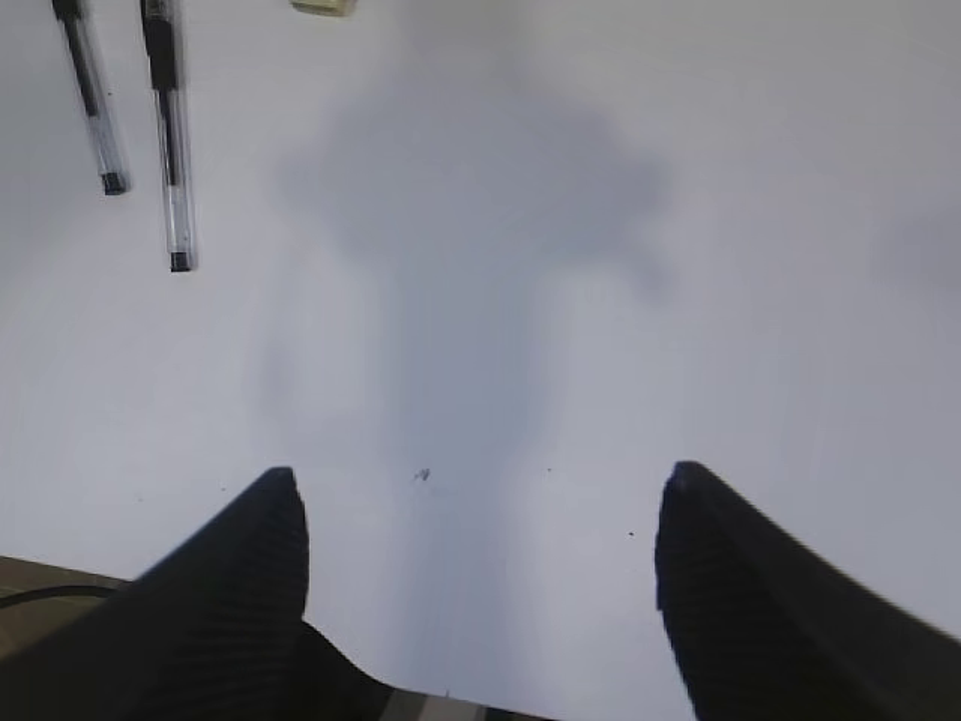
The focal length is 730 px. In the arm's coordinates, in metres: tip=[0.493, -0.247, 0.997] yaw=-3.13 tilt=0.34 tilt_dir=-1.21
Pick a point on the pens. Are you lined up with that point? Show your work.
Pens: pixel (89, 90)
Going straight down, the gripper lands at: (523, 338)
Offset right in the image ≈ -0.199 m
Offset up in the image ≈ 0.112 m
Image right, in the arm's axes = (cos(yaw), sin(yaw)) = (cos(-3.13), sin(-3.13)) = (-1.000, -0.012)
Image up, in the arm's axes = (-sin(yaw), cos(yaw)) = (0.012, -1.000)
Move = offset right * image right + offset up * image up = -0.199 * (-1.000, -0.012) + 0.112 * (0.012, -1.000) = (0.200, -0.110) m
Goal = tip + move = (0.493, -0.247) + (0.200, -0.110) = (0.693, -0.357) m
Length of the move = sqrt(0.200^2 + (-0.110)^2) = 0.228 m
Lined up (within 0.02 m)? 0.228 >= 0.02, so no
